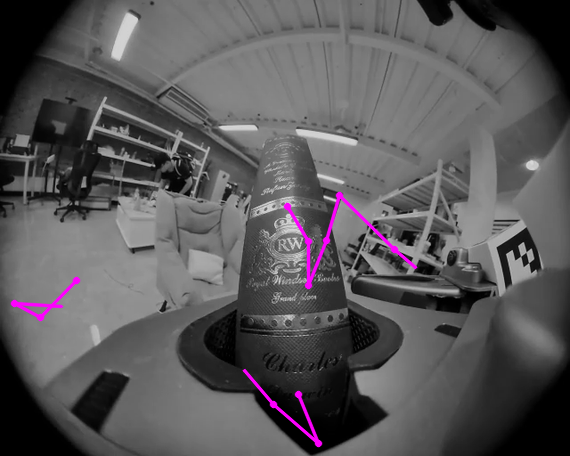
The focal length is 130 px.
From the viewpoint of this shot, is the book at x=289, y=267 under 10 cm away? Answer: Yes
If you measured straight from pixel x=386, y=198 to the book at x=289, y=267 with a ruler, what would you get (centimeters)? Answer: Approximately 301.1 cm
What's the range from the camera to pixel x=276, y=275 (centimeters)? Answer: Approximately 7.2 cm
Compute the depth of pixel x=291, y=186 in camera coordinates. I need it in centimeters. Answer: Approximately 10.2 cm
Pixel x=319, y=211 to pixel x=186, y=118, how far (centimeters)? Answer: Approximately 469.4 cm
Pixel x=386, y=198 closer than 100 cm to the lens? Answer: No
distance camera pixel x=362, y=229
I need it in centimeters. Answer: Approximately 524.9 cm
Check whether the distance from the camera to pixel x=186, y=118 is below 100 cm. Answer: No
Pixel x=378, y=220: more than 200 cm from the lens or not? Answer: Yes
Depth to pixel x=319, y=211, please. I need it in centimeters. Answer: Approximately 9.6 cm
